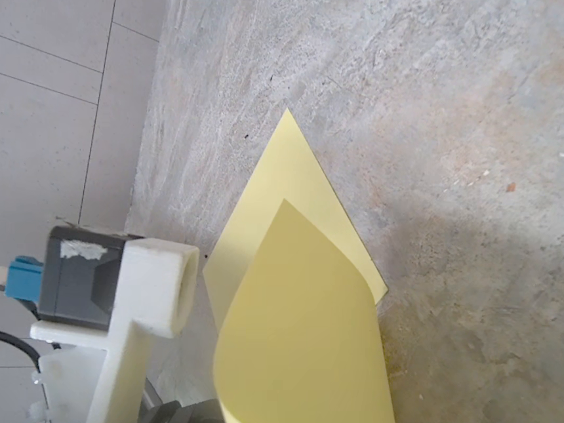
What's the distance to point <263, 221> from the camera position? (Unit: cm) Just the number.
30.0
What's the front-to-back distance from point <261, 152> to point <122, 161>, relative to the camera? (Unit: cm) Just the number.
33.2
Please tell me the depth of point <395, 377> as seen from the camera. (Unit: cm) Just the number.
18.2
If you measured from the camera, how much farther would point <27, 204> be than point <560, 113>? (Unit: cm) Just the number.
46.5
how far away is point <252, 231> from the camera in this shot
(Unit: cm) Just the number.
31.1
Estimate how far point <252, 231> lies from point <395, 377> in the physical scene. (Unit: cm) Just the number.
15.6
